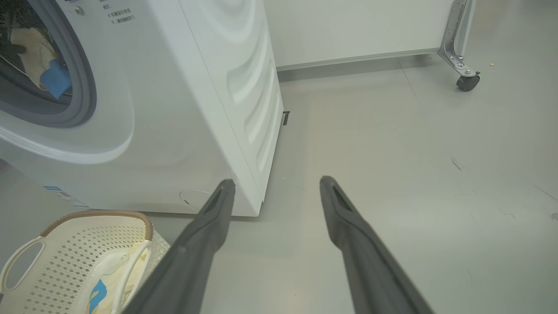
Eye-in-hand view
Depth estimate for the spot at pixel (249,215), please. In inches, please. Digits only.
19.3
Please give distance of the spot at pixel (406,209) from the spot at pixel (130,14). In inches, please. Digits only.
21.9
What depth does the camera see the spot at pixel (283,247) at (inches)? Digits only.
18.2
